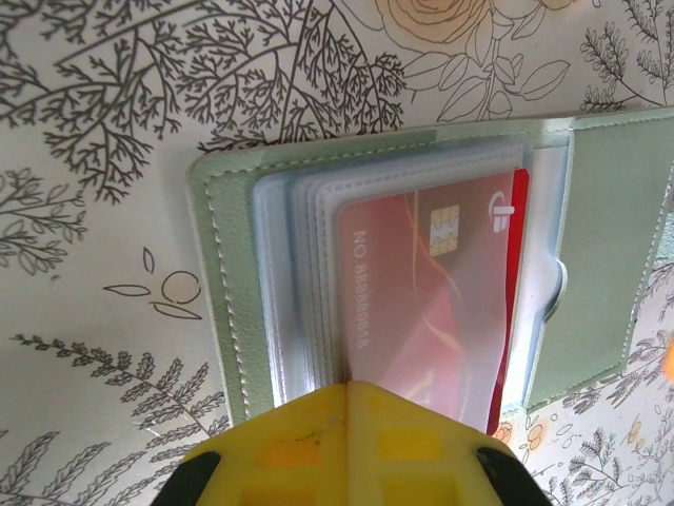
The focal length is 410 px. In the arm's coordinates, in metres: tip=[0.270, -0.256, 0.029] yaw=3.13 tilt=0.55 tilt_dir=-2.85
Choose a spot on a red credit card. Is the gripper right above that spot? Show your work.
Red credit card: pixel (421, 306)
Where the gripper would land: (319, 372)
Error right in the picture ≈ 0.020 m
Error up in the picture ≈ 0.020 m
Picture right, in the arm's axes = (cos(yaw), sin(yaw)) = (cos(3.13), sin(3.13)) = (-1.000, 0.012)
Picture up, in the arm's axes = (-sin(yaw), cos(yaw)) = (-0.012, -1.000)
Move = error right * picture right + error up * picture up = 0.020 * (-1.000, 0.012) + 0.020 * (-0.012, -1.000) = (-0.020, -0.020) m
New position = tip + move = (0.270, -0.256) + (-0.020, -0.020) = (0.250, -0.276) m
Distance to move = sqrt((-0.020)^2 + (-0.020)^2) = 0.028 m
Lined up (within 0.02 m)? 0.028 >= 0.02, so no
